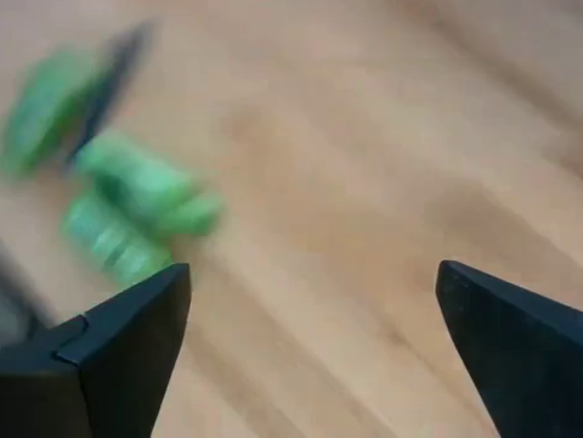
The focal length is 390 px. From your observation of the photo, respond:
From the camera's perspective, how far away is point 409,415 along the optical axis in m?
0.22

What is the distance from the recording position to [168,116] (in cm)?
25.7

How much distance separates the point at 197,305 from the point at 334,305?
0.09m

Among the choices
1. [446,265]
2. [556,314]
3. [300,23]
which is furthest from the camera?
[300,23]

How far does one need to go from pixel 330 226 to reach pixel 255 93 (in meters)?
0.09

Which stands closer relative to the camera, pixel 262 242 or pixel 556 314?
pixel 556 314

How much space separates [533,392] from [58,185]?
1.028 feet

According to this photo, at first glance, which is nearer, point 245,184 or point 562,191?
point 562,191

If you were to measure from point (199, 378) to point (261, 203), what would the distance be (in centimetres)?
12.7

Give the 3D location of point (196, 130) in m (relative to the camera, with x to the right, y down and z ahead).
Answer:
(-0.061, -0.056, 0.251)

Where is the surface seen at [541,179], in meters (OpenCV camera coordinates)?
(0.123, -0.020, 0.194)

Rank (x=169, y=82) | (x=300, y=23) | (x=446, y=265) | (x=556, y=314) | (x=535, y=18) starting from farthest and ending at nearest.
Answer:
(x=169, y=82) > (x=300, y=23) > (x=535, y=18) > (x=446, y=265) > (x=556, y=314)

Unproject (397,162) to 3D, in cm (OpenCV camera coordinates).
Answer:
(5.8, -3.1, 21.5)

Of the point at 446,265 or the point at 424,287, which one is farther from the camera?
the point at 424,287

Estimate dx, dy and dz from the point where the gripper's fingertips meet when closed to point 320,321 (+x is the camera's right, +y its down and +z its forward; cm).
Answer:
(0.8, 4.2, 12.6)

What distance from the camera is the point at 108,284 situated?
28.2cm

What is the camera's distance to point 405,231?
0.22m

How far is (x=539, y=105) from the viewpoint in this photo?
192 millimetres

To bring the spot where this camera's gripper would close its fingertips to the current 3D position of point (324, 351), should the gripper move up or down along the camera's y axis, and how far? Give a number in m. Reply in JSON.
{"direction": "down", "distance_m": 0.060}

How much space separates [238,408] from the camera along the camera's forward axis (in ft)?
0.84

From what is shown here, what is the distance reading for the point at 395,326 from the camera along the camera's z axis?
222mm

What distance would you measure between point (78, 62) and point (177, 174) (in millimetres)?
115

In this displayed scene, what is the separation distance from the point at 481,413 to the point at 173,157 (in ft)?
0.77

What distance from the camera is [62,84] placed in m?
0.26

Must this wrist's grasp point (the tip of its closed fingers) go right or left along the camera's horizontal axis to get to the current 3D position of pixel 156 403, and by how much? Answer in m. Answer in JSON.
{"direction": "left", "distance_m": 0.038}

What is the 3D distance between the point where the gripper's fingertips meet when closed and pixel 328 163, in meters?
0.13

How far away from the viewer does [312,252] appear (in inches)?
9.19
